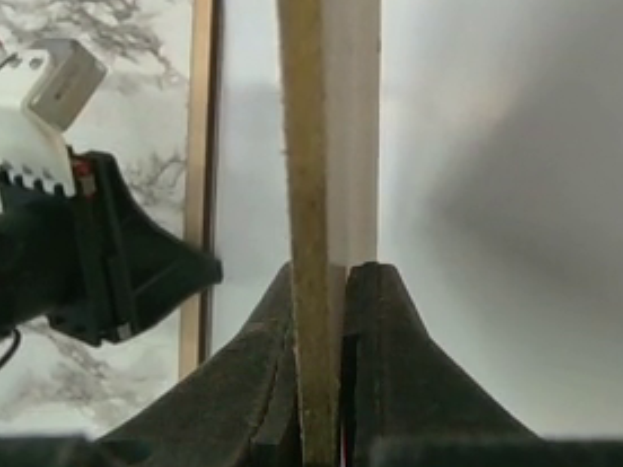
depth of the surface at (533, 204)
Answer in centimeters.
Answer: 43.7
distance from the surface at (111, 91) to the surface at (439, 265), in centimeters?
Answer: 27.4
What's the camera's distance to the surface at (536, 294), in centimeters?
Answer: 43.9
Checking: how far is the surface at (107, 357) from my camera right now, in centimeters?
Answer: 62.1
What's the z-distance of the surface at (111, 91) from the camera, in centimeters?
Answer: 61.3
